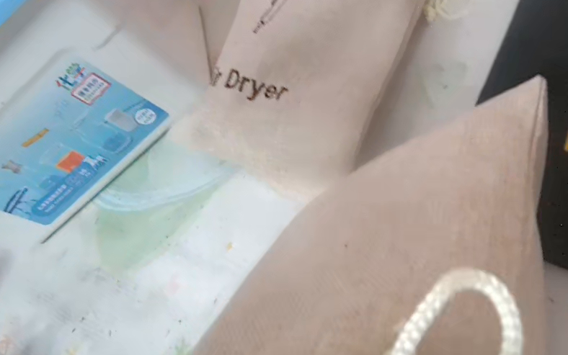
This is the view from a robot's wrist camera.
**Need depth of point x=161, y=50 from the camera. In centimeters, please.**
47.1 cm

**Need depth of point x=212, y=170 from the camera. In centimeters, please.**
44.4 cm

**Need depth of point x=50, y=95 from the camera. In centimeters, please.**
46.3 cm

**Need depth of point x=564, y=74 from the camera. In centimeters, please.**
24.4 cm

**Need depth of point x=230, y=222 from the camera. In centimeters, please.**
39.6 cm

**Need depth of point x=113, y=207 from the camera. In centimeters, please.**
53.1 cm

